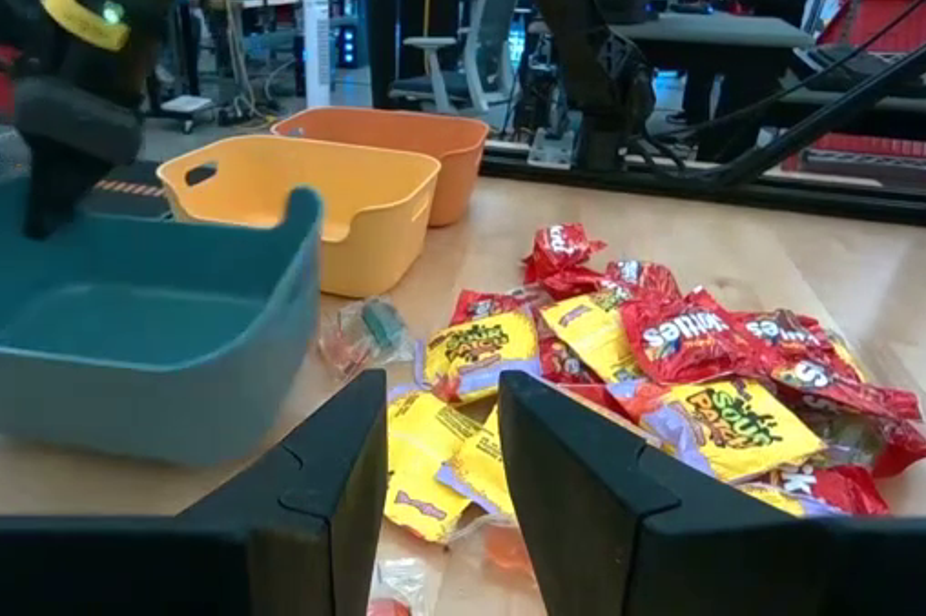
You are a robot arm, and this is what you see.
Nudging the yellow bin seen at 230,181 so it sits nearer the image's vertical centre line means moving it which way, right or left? right
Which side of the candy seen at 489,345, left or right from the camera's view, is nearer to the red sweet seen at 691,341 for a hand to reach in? right
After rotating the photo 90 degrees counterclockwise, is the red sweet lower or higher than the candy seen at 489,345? higher
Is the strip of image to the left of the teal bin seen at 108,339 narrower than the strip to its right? yes
